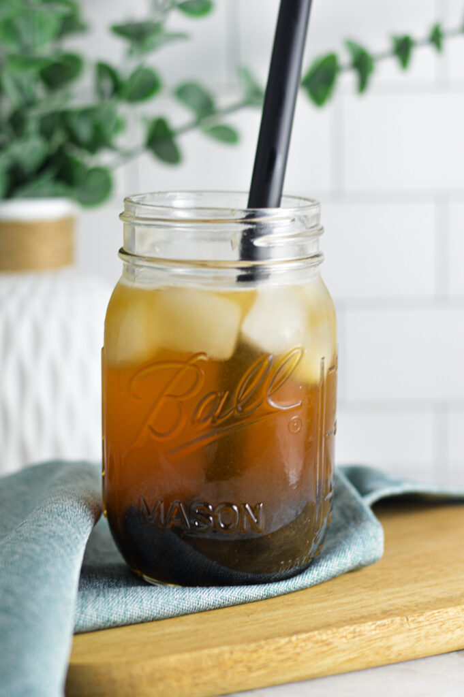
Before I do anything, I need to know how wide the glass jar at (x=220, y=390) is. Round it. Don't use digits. Eight centimetres.
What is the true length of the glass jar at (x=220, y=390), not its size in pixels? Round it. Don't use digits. Thirteen centimetres.
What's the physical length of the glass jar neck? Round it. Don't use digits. Six centimetres.
